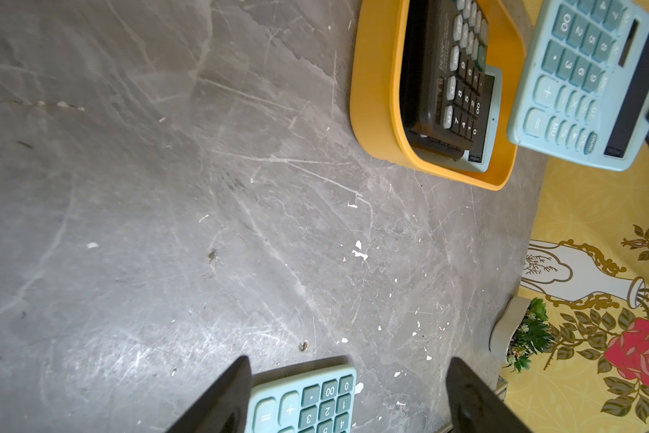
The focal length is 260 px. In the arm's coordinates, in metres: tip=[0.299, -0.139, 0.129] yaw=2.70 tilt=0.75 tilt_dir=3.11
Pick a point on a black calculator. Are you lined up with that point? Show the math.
Black calculator: at (447, 33)
Spot straight below the gripper: (234, 273)
Error right in the picture ≈ 0.148 m
Error up in the picture ≈ 0.164 m
Picture right, in the arm's axes = (cos(yaw), sin(yaw)) = (cos(2.70), sin(2.70)) = (-0.904, 0.427)
Picture up, in the arm's axes = (-sin(yaw), cos(yaw)) = (-0.427, -0.904)
Move = error right · picture right + error up · picture up = 0.148 · (-0.904, 0.427) + 0.164 · (-0.427, -0.904) = (-0.204, -0.085) m
Goal = tip + move = (0.299, -0.139) + (-0.204, -0.085) = (0.095, -0.224) m
Distance to move = √((-0.204)² + (-0.085)²) = 0.221 m
Lined up (within 0.02 m)? 0.221 ≥ 0.02, so no
